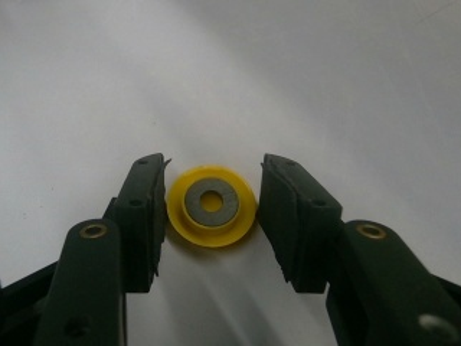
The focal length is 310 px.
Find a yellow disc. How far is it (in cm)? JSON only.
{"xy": [216, 235], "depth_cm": 9.7}
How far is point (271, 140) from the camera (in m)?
0.124
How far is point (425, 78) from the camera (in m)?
0.141
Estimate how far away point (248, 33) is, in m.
0.156
